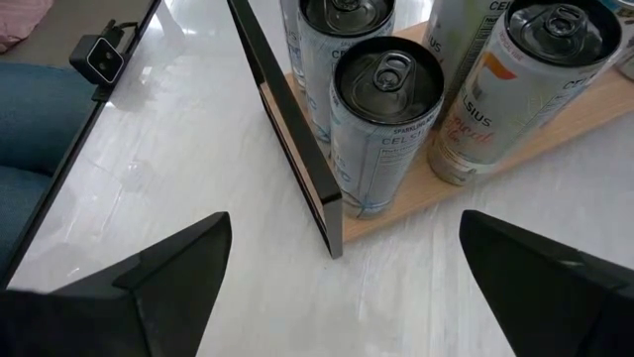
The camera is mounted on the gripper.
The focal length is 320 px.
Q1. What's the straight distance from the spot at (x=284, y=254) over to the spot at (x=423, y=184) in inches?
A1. 6.0

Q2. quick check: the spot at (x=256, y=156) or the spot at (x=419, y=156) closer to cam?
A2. spot at (x=419, y=156)

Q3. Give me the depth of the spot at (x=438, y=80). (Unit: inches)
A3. 6.2

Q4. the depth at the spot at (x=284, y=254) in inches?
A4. 12.8

